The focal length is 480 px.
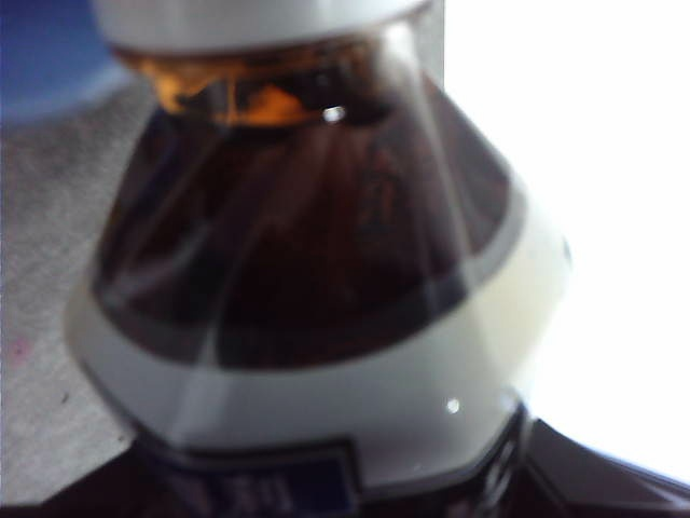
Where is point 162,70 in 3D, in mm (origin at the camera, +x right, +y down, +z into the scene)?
(-84, -82, 215)

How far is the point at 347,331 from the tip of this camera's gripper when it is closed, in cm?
8.1

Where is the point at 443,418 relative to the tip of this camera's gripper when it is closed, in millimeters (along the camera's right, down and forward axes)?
(30, 25, 43)

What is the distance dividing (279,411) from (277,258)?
0.103m

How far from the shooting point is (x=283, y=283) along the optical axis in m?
0.211

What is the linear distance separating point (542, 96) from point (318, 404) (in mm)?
514

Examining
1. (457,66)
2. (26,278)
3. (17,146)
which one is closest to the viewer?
(17,146)

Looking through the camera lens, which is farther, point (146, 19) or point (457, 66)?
point (457, 66)

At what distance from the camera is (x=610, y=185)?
50.6 cm

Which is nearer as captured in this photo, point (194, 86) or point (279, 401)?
point (279, 401)

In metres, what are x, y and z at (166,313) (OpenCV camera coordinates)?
(-0.074, 0.022, 0.192)

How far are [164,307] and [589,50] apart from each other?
0.498 metres

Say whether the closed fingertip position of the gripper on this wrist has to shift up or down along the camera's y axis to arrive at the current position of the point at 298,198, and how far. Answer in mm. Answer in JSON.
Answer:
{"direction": "up", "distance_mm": 59}

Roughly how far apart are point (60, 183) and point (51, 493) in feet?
0.479

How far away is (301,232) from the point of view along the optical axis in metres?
0.231

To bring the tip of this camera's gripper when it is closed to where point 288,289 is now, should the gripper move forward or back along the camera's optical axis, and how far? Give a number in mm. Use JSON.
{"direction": "forward", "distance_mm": 86}

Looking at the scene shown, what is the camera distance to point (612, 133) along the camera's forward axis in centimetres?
49.8

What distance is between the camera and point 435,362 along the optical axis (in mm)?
239

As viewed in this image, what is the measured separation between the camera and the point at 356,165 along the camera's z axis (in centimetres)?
29.5

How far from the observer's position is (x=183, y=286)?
0.660ft

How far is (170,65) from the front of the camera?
0.215 metres

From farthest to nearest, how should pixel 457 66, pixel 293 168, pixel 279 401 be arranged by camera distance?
pixel 457 66 > pixel 293 168 > pixel 279 401

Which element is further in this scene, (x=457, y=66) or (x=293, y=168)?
(x=457, y=66)

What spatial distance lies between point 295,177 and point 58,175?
104 mm

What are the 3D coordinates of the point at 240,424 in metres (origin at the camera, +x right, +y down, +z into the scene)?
(-0.022, 0.033, 0.097)

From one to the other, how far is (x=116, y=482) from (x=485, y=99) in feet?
1.963

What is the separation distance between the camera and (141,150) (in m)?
0.221
